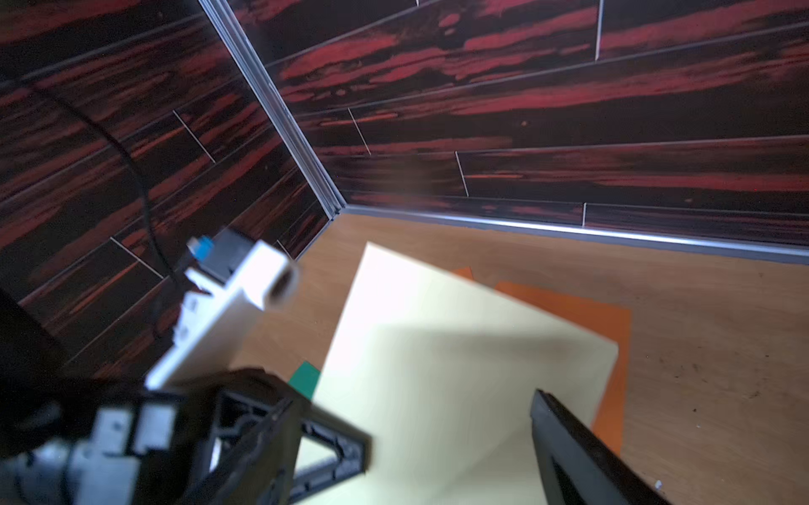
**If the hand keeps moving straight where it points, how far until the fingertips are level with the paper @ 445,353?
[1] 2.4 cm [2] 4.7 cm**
2

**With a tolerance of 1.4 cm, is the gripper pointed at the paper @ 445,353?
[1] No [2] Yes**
1

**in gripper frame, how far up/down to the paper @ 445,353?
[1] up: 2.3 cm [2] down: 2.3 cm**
2

